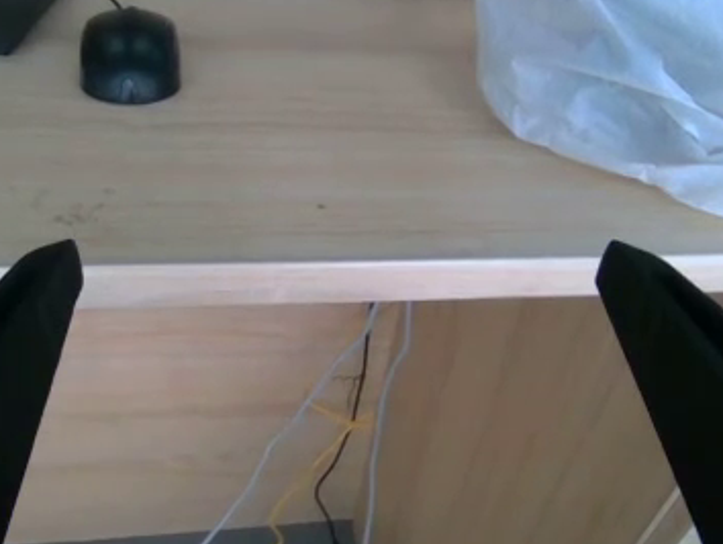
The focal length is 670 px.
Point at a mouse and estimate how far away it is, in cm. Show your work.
Position in the image: (131, 54)
Opposite edges: (80, 56), (178, 56)
Size in pixels = 178 - 80 = 98 px
Actual size ≈ 4.8 cm
Depth = focal length * actual size / size in pixels = 670 * 4.8 / 98 = 32.8 cm
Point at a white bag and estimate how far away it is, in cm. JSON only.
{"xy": [705, 52], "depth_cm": 26.3}
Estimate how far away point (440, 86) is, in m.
0.370
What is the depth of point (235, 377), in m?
0.925
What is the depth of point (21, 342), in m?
0.103
